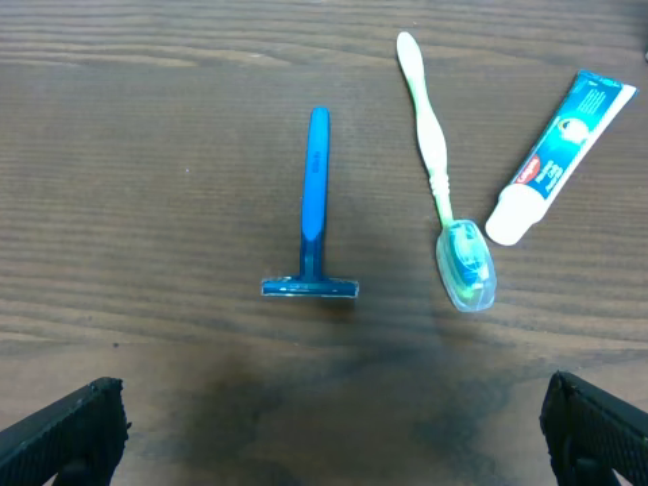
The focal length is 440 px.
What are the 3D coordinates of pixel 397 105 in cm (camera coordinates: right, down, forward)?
(4.3, -8.1, 25.8)

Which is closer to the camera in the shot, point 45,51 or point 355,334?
point 355,334

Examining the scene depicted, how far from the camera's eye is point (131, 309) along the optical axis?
0.197 metres

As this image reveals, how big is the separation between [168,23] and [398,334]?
262 mm

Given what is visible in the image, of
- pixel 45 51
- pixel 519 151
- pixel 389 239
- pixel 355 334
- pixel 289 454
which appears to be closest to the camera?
pixel 289 454

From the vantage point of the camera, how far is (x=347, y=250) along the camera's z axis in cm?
21.0

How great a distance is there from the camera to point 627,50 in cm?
28.0

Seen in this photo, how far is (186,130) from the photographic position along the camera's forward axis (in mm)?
251

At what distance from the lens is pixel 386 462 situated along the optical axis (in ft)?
0.541

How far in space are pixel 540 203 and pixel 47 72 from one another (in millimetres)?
301

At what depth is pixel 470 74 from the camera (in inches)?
10.65

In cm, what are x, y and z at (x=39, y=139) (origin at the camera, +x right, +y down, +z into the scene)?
(-16.4, -5.9, 25.0)

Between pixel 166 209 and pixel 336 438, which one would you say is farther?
pixel 166 209

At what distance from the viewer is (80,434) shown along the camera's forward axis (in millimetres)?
79

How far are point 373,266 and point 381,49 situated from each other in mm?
158

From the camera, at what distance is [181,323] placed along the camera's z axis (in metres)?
0.194

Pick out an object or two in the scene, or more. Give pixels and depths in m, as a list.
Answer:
- razor (315, 203): 0.208 m

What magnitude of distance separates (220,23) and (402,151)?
16.4cm
